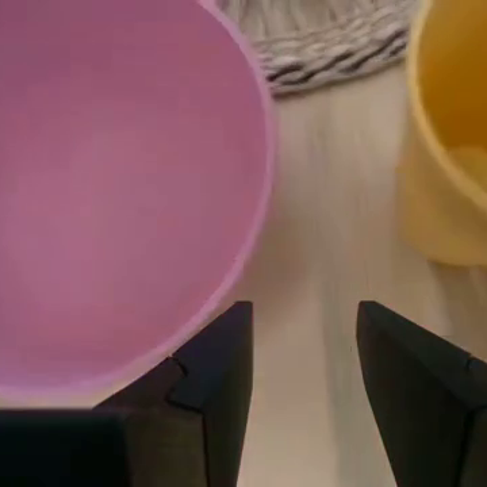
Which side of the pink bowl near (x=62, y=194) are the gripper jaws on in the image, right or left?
right
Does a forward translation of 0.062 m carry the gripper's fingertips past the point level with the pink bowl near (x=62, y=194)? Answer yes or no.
No.
